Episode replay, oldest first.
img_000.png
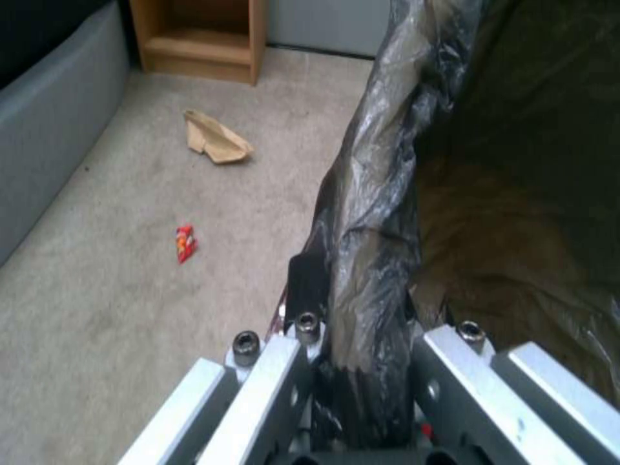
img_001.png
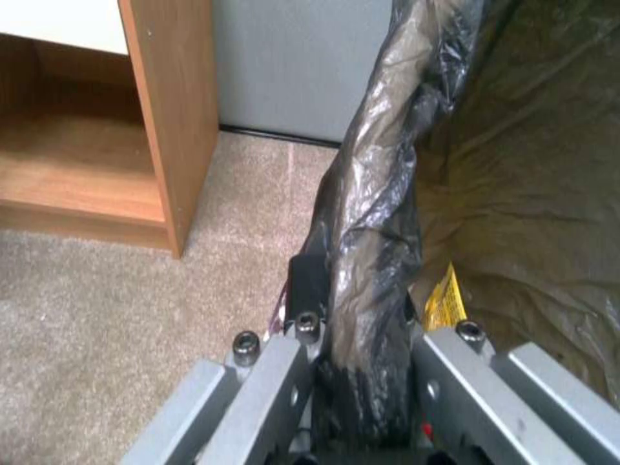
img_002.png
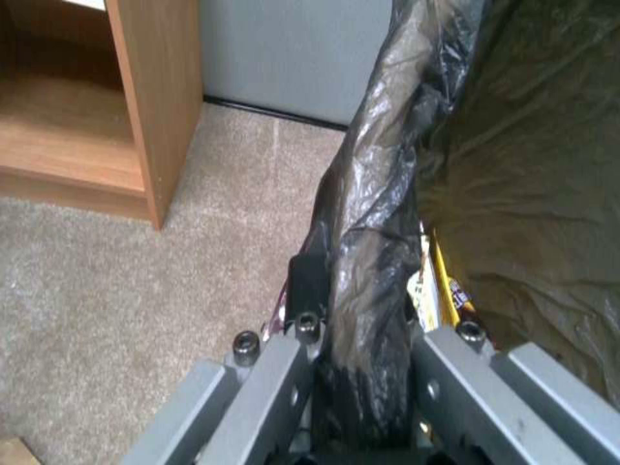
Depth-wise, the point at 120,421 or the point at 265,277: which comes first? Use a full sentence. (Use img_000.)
Of the point at 120,421 and the point at 265,277, the shallower in depth is the point at 120,421.
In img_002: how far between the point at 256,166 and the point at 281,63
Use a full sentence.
The direct distance between the point at 256,166 and the point at 281,63 works out to 7.1 inches.
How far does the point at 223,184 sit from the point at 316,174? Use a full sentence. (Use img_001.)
The point at 316,174 and the point at 223,184 sit about 8.4 inches from each other.
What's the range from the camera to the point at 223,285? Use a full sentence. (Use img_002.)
Seen from the camera, the point at 223,285 lies at a depth of 21.1 inches.
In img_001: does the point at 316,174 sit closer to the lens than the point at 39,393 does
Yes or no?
No.
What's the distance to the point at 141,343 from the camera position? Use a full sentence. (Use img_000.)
The distance from the camera to the point at 141,343 is 20.8 inches.
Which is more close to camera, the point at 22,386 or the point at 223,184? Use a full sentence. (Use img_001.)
Between the point at 223,184 and the point at 22,386, the nearer to the camera turns out to be the point at 22,386.
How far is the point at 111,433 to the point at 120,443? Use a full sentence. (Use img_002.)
distance from the point at 111,433 to the point at 120,443 is roughly 0.6 inches
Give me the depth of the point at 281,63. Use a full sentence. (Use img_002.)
Relative to the camera, the point at 281,63 sits at a depth of 27.5 inches.
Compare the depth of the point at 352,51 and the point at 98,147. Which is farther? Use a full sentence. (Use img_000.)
Of the two, the point at 352,51 and the point at 98,147, the farther is the point at 352,51.
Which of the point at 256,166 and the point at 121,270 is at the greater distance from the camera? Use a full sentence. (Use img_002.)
Between the point at 121,270 and the point at 256,166, the one that lies farther from the camera is the point at 256,166.
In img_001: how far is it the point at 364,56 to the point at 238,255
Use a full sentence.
The distance separating the point at 364,56 and the point at 238,255 is roughly 15.6 inches.
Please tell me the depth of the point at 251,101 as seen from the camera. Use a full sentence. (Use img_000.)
The point at 251,101 is at a depth of 41.6 inches.
